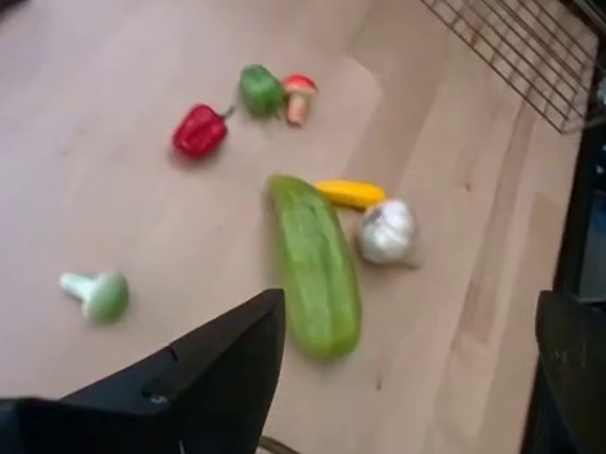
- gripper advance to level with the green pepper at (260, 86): 256mm
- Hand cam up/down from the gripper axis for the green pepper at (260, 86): up
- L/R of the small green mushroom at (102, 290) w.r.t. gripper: left
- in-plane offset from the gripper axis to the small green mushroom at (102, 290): left by 152mm; down by 60mm
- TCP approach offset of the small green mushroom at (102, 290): 134mm
